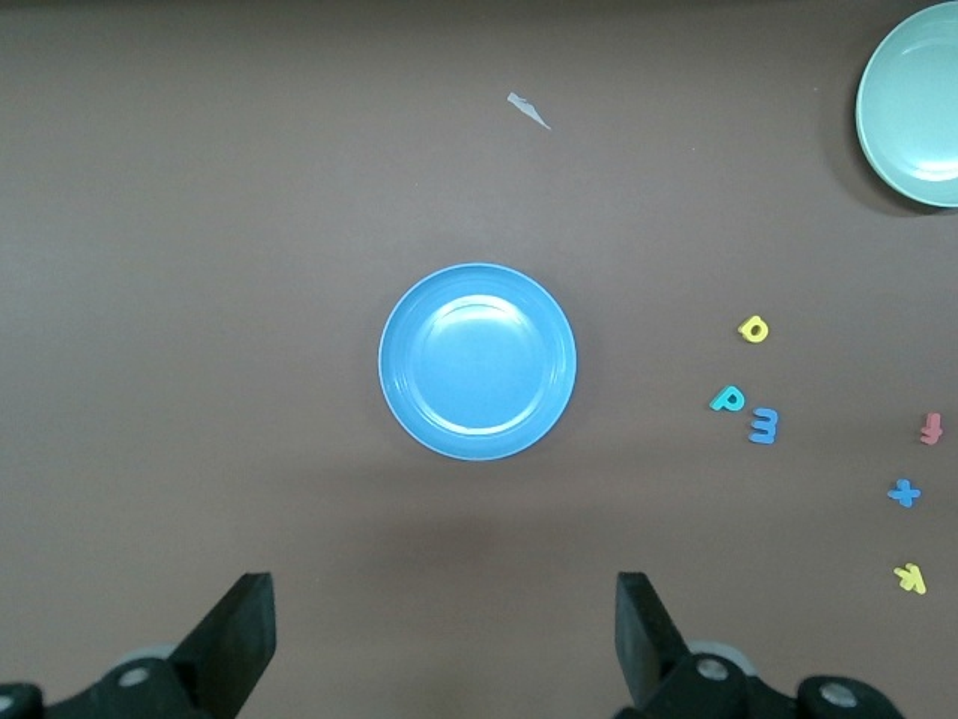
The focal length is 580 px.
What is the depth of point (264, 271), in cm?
59.6
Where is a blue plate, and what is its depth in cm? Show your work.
Pixel: (476, 348)
Opposite edges: (379, 361), (575, 361)
Apparent size = 575 - 379 = 196 px
Actual size ≈ 19.6 cm
Distance = focal length × actual size / apparent size = 580 × 19.6 / 196 = 58.0 cm
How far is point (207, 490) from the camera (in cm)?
60.9
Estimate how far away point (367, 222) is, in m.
0.59
